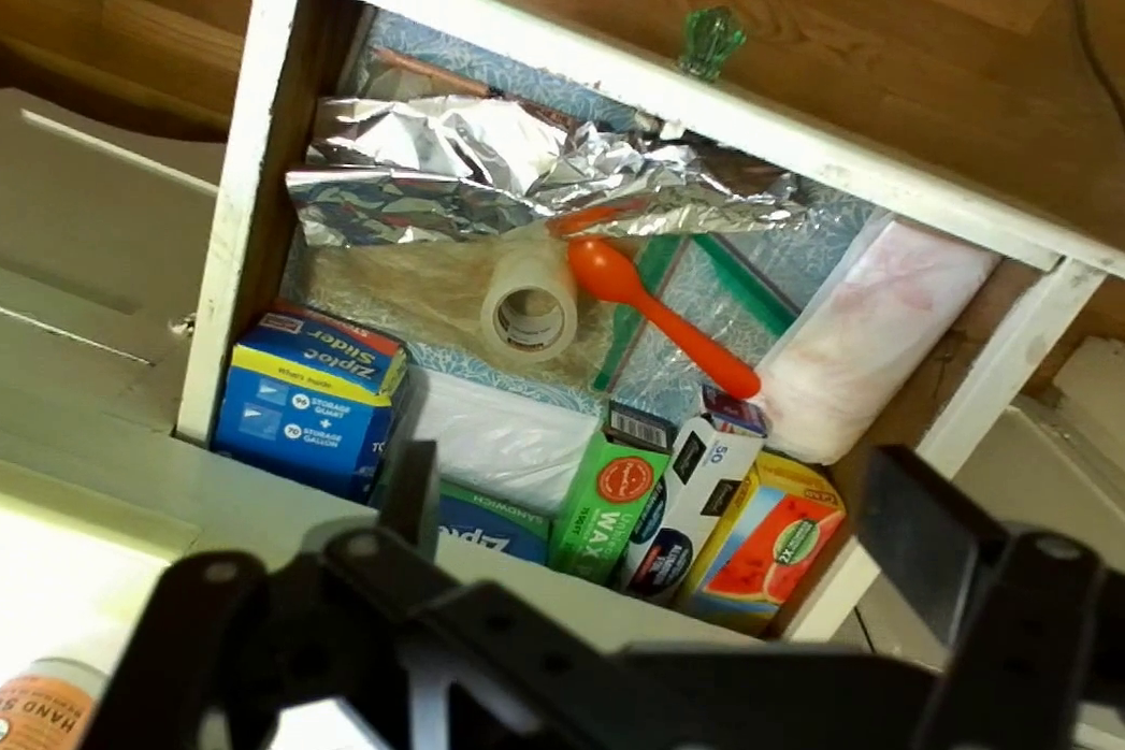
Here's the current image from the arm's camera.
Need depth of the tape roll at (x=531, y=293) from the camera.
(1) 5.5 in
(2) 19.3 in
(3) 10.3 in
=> 2
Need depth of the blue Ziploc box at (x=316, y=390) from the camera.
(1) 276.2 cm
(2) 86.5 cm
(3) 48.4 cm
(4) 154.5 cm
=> 3
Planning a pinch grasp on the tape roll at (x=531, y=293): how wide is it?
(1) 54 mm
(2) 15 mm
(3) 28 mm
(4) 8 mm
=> 1
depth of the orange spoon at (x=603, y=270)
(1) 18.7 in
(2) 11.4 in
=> 1
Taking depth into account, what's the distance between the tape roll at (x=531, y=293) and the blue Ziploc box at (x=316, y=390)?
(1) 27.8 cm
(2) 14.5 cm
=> 2
